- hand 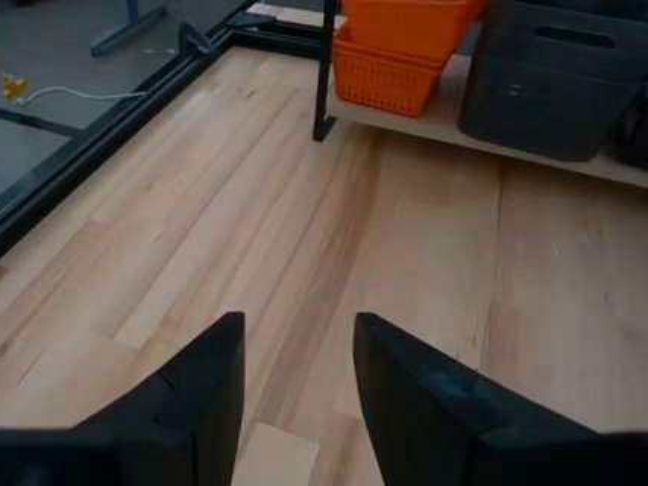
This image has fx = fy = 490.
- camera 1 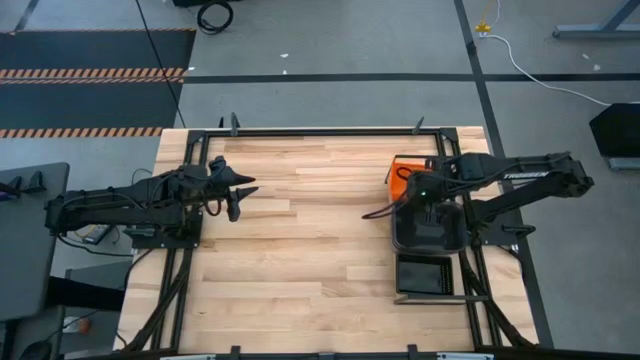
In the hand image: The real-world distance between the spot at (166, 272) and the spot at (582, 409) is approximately 31.5 centimeters.
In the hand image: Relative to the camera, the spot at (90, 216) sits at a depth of 42.9 centimeters.
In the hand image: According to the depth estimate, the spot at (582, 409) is 34.6 centimeters from the camera.
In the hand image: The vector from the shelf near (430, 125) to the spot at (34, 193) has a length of 38.7 centimeters.
